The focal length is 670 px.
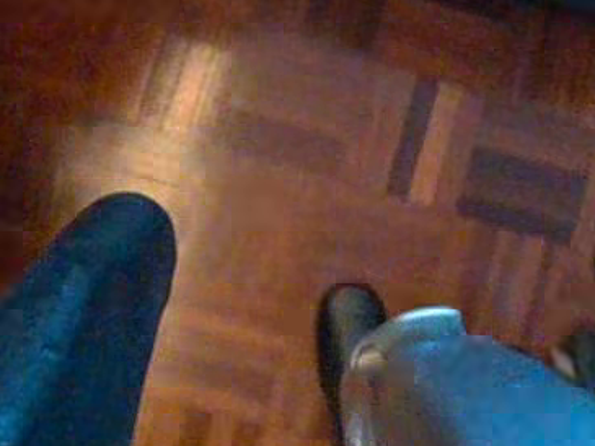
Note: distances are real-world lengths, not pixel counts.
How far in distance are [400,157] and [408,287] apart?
13.3 centimetres

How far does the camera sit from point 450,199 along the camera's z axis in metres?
0.668

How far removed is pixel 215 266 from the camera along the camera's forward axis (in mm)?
665

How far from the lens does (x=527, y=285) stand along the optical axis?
0.672 meters

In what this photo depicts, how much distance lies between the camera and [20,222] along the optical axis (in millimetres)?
659

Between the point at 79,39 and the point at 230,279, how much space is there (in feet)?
0.911

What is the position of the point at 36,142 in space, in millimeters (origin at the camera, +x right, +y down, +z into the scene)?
(-254, -78, 656)

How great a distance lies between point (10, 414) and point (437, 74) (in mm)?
649

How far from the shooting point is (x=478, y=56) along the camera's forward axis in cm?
66.2

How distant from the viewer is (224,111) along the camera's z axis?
659 millimetres

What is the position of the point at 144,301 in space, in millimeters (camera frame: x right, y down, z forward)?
(-20, 10, 88)

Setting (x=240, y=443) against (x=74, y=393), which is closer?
(x=74, y=393)

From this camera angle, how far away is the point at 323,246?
0.665 metres

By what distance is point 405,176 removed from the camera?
0.666 meters

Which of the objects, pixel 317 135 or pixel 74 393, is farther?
pixel 317 135

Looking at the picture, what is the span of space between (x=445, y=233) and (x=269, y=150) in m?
0.197

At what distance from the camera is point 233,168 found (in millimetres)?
662

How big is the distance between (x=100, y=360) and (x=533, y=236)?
65.5 cm

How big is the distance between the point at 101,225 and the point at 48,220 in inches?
24.07

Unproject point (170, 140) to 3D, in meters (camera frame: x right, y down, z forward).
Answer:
(-0.126, -0.080, 0.659)
